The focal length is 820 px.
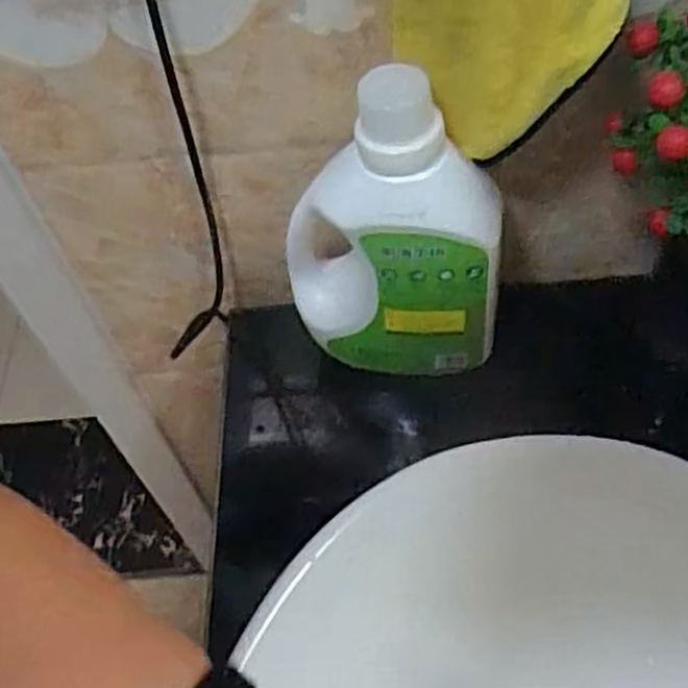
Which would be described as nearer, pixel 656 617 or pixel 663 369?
pixel 656 617

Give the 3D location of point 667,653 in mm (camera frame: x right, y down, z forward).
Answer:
(202, 191, 505)

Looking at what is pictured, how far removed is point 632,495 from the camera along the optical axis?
0.502 metres

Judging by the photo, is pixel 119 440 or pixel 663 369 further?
pixel 119 440

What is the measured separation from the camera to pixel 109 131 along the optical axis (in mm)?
617

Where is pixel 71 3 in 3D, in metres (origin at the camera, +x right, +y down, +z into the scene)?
(-0.172, -0.217, 0.529)

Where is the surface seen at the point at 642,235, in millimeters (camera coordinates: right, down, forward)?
(257, -94, 691)

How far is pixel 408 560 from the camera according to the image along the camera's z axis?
0.529 meters

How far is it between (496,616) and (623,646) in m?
0.081

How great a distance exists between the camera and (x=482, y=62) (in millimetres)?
495

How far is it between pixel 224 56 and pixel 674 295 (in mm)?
440

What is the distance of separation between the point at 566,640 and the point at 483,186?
12.24 inches

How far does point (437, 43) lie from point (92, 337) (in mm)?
486

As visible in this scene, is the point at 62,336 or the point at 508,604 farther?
the point at 62,336

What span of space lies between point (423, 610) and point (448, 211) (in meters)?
0.262

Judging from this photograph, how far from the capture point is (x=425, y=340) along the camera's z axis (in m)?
0.657

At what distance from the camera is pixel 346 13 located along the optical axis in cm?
53.9

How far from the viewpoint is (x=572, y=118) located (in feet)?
1.909

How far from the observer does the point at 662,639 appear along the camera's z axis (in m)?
0.506

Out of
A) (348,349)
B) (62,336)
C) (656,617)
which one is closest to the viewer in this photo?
(656,617)

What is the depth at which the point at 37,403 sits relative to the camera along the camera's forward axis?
0.932m

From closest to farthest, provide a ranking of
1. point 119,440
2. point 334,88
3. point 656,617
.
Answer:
point 656,617 → point 334,88 → point 119,440
